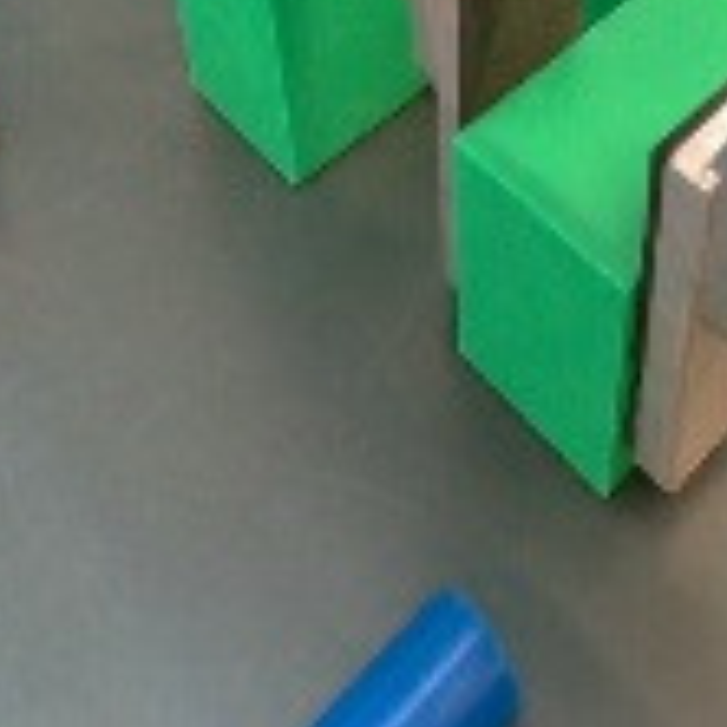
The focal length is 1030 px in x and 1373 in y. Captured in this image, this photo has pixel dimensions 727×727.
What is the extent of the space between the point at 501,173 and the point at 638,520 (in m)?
0.04

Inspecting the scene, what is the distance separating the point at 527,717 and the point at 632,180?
58 millimetres

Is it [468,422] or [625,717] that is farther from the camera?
[468,422]

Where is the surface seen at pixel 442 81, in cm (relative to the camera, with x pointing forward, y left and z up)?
(15.3, -1.2, 3.0)

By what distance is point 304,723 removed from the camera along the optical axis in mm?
127

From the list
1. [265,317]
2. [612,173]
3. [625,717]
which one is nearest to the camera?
[625,717]

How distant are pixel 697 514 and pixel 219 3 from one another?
9.6 centimetres

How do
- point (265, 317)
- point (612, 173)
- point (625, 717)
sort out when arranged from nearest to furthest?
point (625, 717), point (612, 173), point (265, 317)

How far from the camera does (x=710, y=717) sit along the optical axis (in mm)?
121

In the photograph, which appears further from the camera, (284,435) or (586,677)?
(284,435)

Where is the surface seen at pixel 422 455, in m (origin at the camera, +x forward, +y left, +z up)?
(0.147, -0.009, -0.010)

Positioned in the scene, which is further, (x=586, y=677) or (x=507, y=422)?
(x=507, y=422)

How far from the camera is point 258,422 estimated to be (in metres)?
0.15

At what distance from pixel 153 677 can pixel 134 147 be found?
0.267 ft

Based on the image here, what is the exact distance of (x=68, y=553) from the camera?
0.14 m

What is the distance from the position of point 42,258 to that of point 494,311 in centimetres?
7.4

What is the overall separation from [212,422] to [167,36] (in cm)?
7.5

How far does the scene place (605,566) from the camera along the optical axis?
0.440 ft

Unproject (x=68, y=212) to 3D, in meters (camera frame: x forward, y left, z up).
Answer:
(0.181, 0.048, 0.018)

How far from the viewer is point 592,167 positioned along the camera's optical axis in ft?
0.47

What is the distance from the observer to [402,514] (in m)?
0.14

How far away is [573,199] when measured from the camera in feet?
0.46

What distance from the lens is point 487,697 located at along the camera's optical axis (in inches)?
4.31
